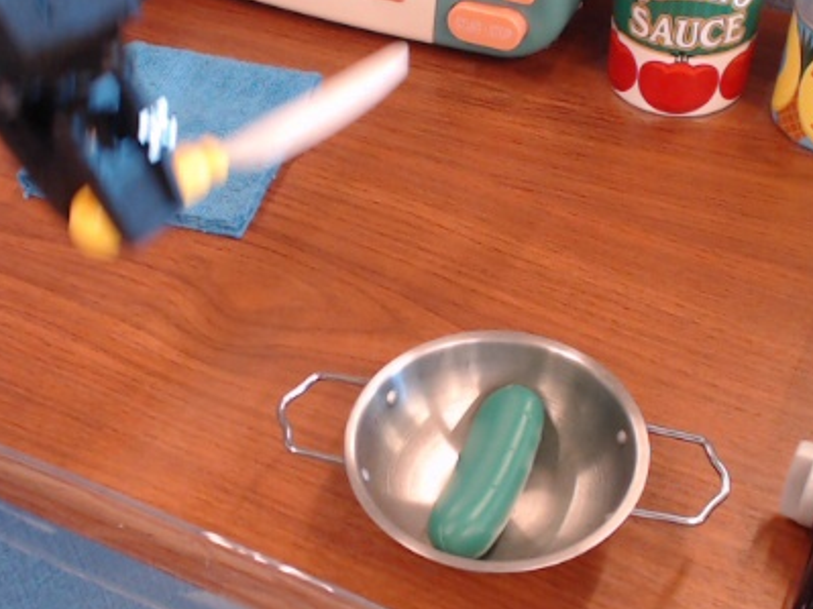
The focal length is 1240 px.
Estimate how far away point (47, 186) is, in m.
0.418
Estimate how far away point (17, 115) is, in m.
0.406
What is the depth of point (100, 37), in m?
0.376
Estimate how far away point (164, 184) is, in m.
0.405
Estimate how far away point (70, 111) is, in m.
0.377
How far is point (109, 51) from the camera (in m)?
0.361
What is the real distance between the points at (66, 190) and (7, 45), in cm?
6.3
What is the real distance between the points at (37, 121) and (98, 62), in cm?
6.5
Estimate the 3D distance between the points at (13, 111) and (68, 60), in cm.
5.0
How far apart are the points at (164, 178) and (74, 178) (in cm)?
4.1
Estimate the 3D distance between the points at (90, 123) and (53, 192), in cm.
5.6
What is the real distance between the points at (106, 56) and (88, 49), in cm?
1.5
